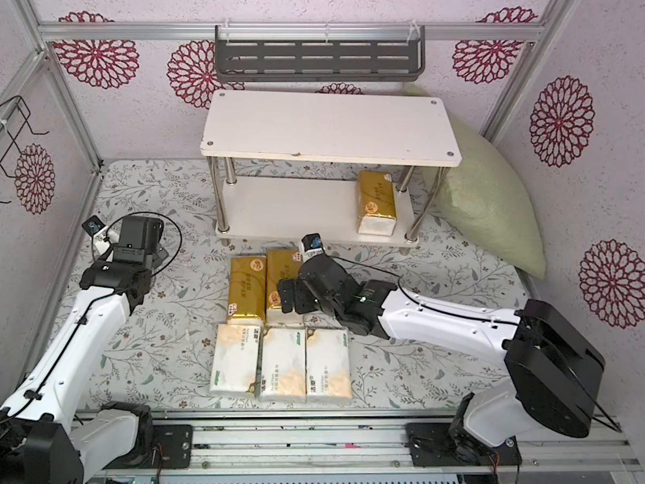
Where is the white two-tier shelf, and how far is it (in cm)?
(416, 128), 81.3 cm
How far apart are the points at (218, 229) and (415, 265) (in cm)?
50.4
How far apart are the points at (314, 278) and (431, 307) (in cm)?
18.3
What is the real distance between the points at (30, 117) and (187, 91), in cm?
39.0
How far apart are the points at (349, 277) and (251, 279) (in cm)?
29.2
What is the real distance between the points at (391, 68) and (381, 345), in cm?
63.6
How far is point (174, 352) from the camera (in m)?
0.875
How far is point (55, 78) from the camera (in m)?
1.023
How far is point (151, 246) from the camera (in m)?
0.655
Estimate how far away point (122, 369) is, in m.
0.849
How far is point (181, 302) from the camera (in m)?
0.951
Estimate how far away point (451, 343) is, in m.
0.533
